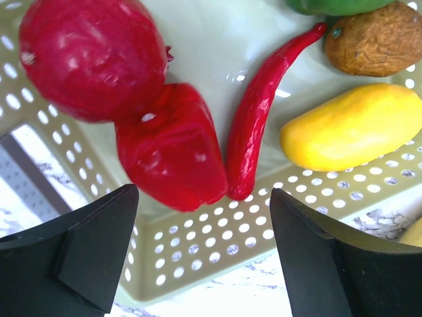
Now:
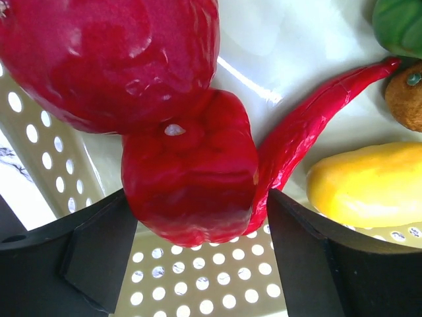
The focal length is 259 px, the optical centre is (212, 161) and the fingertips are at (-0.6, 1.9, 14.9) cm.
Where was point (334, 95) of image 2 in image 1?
[275, 64]
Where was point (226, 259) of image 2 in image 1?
[228, 221]
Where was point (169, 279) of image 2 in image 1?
[184, 245]
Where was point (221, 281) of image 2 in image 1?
[225, 237]
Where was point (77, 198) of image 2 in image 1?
[98, 186]
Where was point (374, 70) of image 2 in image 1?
[303, 37]
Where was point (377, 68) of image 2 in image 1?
[306, 35]
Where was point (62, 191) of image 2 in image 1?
[85, 179]
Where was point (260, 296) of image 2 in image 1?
[257, 240]
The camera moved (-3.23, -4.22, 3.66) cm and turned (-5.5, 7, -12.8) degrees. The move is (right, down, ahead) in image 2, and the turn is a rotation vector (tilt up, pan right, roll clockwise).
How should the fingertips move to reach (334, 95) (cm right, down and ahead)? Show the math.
Match in image 1: (275, 64)
Lens distortion: small
Corrected for the turn = (275, 64) rotated by (5.5, -7, 12.8) degrees = (267, 51)
Parallax in x = 267 - 334 = -67 px
Pixels from centre = 267 - 212 = 55 px
Depth = (focal length · move right - pixels from centre · move ahead) / parallax = (259 · (-3.23) - 55 · 3.66) / (-67) = (-836.57 - 201.3) / (-67) = -1037.87 / (-67) = 15.5 cm
Right of the camera = (x - centre x) · depth / focal length = (334 - 212) · 15.5 / 259 = 7.3 cm
Down from the camera = (y - centre y) · depth / focal length = (95 - 161) · 15.5 / 259 = -3.9 cm
Offset = (right, down, depth) - fingertips = (7.3, -3.9, 15.5) - (-0.6, 1.9, 14.9) = (7.9, -5.8, 0.6) cm
Between the fingers? no
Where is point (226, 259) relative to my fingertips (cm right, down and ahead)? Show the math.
Match in image 1: (228, 221)
Lens distortion: small
Corrected for the turn = (228, 221) rotated by (5.5, -7, 12.8) degrees = (186, 194)
Parallax in y = 194 - 259 = -65 px
Pixels from centre = 194 - 161 = 33 px
Depth = (focal length · move down - pixels from centre · move ahead) / parallax = (259 · (-4.22) - 33 · 3.66) / (-65) = (-1092.98 - 120.78) / (-65) = -1213.76 / (-65) = 18.7 cm
Right of the camera = (x - centre x) · depth / focal length = (226 - 212) · 18.7 / 259 = 1.0 cm
Down from the camera = (y - centre y) · depth / focal length = (259 - 161) · 18.7 / 259 = 7.1 cm
Offset = (right, down, depth) - fingertips = (1.0, 7.1, 18.7) - (-0.6, 1.9, 14.9) = (1.6, 5.2, 3.8) cm
Between the fingers? no
